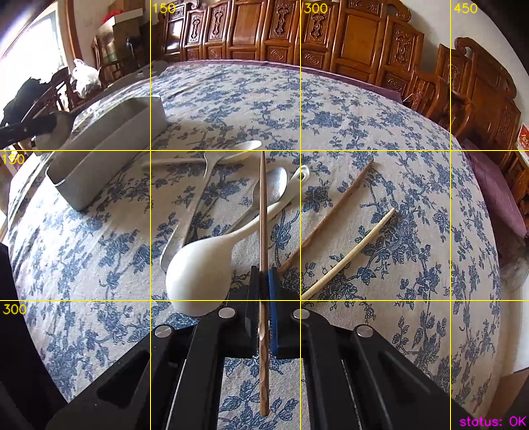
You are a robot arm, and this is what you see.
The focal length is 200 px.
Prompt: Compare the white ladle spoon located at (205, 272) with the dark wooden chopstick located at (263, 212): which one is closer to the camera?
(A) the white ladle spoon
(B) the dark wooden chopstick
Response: A

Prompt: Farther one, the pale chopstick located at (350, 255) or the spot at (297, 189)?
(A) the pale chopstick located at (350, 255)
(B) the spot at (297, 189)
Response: B

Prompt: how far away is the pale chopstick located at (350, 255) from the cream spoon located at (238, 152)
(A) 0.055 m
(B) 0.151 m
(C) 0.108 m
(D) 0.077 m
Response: B

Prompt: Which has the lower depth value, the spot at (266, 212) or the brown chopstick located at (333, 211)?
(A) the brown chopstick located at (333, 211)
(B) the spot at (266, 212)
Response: B

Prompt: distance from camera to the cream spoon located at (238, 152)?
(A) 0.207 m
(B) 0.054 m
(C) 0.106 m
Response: A

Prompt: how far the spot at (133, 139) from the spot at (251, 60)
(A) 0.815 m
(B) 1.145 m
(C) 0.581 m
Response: B

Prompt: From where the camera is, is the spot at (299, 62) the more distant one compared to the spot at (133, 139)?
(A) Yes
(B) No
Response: A

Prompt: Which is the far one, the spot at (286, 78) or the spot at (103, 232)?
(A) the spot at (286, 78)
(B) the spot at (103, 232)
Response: A

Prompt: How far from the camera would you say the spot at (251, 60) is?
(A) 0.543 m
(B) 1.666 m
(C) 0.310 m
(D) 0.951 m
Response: D

